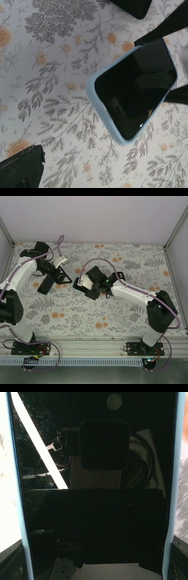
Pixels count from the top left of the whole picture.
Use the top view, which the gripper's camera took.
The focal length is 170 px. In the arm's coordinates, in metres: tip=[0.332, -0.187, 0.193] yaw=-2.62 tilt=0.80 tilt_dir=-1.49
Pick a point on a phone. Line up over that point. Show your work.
Phone: pixel (135, 84)
Going straight down, the gripper lands at: (75, 146)
Gap right in the picture ≈ 0.038 m
Gap up in the picture ≈ 0.064 m
Picture right, in the arm's axes = (cos(yaw), sin(yaw)) = (cos(-2.62), sin(-2.62)) = (-0.867, -0.498)
Picture up, in the arm's axes = (-sin(yaw), cos(yaw)) = (0.498, -0.867)
Move = gap right · picture right + gap up · picture up = 0.038 · (-0.867, -0.498) + 0.064 · (0.498, -0.867) = (-0.001, -0.074) m
Goal = tip + move = (0.332, -0.187) + (-0.001, -0.074) = (0.331, -0.261) m
Distance to move = √((-0.001)² + (-0.074)²) = 0.074 m
Lined up before the move (within 0.02 m)? 0.074 ≥ 0.02, so no
